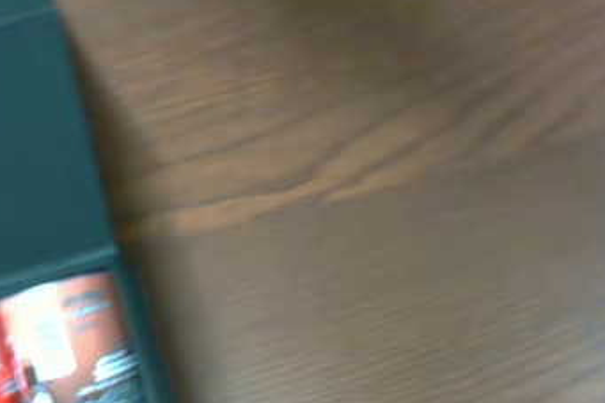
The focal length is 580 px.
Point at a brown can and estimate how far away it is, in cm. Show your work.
Location: (68, 334)
Opposite edges: (24, 396), (139, 364)
Size in the image = √((139 − 24)² + (396 − 364)²) = 119 px
Real size ≈ 6.0 cm
Distance = focal length × real size / size in the image = 580 × 6.0 / 119 = 29.2 cm
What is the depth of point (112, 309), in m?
0.29
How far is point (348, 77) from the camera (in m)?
0.37
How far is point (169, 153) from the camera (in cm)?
36.3
